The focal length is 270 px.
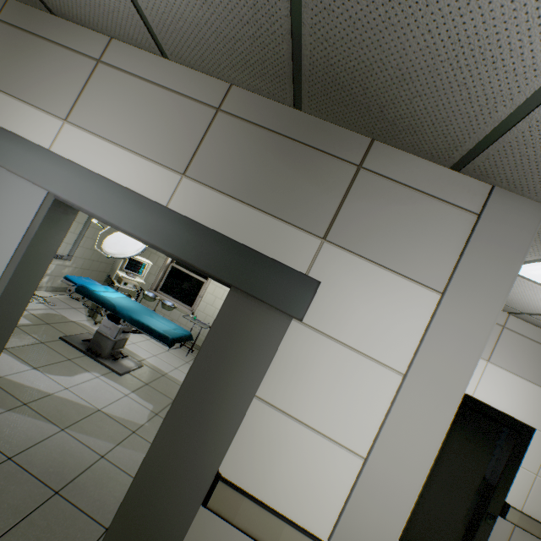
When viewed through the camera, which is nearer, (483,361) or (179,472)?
(179,472)

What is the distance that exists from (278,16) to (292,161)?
68 cm

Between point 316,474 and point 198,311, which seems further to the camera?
point 198,311

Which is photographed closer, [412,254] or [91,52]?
[412,254]

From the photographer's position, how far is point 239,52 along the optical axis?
1492mm

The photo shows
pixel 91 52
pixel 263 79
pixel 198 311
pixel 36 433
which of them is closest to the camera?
pixel 263 79

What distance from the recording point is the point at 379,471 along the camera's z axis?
1431mm

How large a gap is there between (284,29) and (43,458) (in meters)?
3.58

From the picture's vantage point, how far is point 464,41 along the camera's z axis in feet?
3.12

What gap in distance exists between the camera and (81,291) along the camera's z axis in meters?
4.15

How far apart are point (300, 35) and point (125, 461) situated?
3685 mm

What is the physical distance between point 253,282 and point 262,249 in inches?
9.8

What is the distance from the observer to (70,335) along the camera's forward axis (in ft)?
14.5

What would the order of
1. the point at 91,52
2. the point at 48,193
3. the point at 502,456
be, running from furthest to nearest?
the point at 502,456 → the point at 91,52 → the point at 48,193

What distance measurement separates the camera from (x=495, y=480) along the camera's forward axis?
337cm

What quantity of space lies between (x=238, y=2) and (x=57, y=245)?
1.95 meters

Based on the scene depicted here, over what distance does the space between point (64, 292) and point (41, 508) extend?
5242 mm

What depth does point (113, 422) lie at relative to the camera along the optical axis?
10.3ft

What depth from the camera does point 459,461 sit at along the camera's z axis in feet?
11.6

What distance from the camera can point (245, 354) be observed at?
153 cm

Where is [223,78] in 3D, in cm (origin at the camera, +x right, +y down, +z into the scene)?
(-31, -125, 176)

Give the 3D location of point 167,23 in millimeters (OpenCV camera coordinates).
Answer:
(-584, -1407, 1539)

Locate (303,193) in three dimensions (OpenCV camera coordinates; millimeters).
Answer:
(206, -472, 1670)
